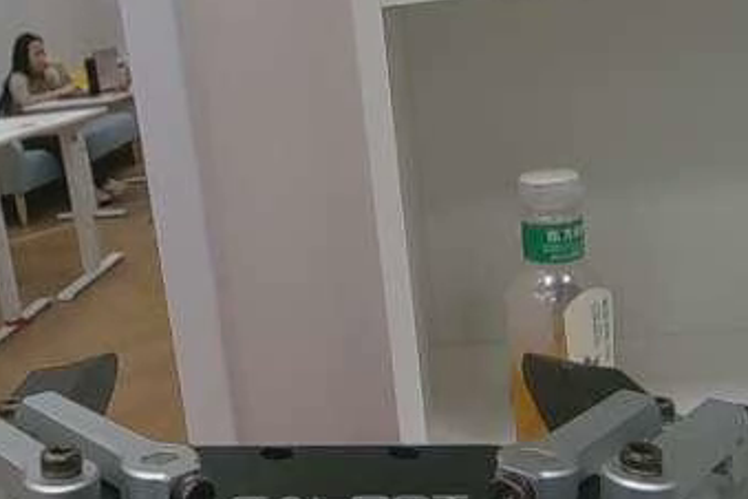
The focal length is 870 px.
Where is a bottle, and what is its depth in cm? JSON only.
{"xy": [561, 308], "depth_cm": 56.6}
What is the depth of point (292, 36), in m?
0.79
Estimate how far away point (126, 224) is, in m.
4.83
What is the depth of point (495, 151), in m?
0.78
